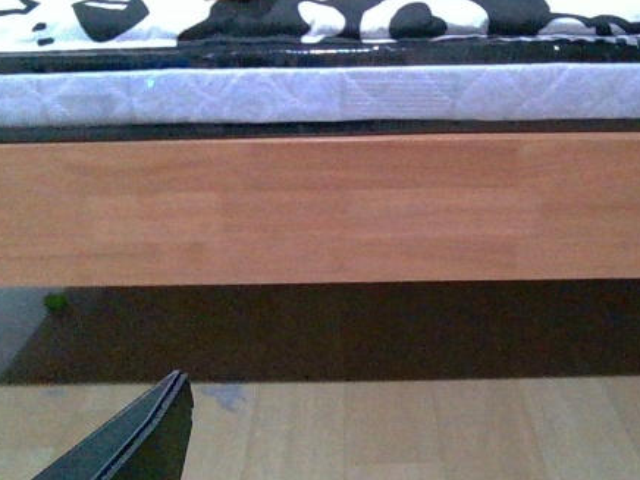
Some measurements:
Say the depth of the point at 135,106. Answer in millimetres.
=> The point at 135,106 lies at roughly 617 mm from the camera.
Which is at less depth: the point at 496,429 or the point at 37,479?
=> The point at 496,429 and the point at 37,479 differ in depth, and the closer of them is the point at 37,479.
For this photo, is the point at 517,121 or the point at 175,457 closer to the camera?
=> Weighing the point at 517,121 against the point at 175,457 for camera distance, the nearer is the point at 175,457.
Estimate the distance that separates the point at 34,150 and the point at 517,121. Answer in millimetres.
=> Measured point to point, the point at 34,150 and the point at 517,121 are 495 mm apart.
